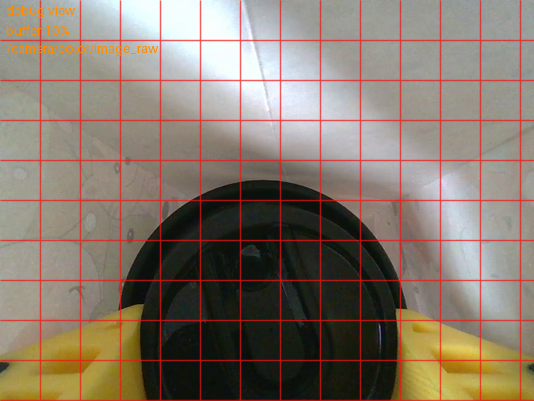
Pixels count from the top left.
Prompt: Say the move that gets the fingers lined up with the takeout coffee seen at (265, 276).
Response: 1 millimetre left; 16 millimetres up

